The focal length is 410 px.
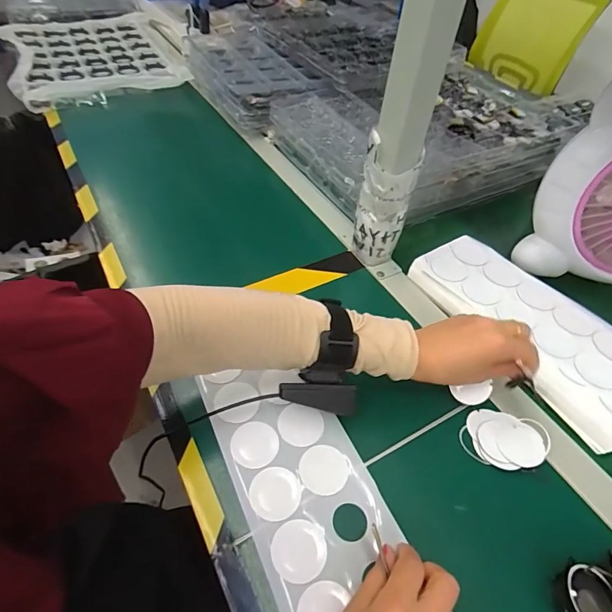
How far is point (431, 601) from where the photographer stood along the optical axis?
27.1 centimetres

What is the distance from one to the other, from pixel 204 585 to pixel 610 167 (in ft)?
1.961

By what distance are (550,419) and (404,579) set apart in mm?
231

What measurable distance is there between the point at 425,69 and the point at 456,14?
0.151 feet

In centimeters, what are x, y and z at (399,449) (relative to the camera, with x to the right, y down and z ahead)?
(8.7, 13.4, 38.8)

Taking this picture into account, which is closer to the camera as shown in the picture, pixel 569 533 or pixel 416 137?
pixel 569 533

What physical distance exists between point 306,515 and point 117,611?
0.186 meters

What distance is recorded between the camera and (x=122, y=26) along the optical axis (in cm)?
101.3

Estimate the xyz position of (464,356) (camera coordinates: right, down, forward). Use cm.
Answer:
(13.8, 4.4, 35.9)

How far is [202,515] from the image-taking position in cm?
33.7

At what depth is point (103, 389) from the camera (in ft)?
0.828

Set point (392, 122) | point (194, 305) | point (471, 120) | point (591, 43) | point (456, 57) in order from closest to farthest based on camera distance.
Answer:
point (194, 305) → point (392, 122) → point (471, 120) → point (456, 57) → point (591, 43)

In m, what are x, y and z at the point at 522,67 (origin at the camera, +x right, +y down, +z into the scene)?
(0.840, -0.924, 1.584)

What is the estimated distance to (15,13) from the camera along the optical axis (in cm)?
97.8

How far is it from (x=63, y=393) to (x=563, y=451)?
42.0 cm

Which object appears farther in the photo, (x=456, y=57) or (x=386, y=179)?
(x=456, y=57)

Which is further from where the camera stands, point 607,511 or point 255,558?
point 607,511

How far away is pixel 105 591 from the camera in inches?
14.35

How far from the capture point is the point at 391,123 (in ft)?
1.370

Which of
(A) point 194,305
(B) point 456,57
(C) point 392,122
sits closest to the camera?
(A) point 194,305

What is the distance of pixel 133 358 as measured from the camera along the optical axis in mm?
258

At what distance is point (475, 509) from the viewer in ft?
1.209

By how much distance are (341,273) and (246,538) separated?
32.0cm
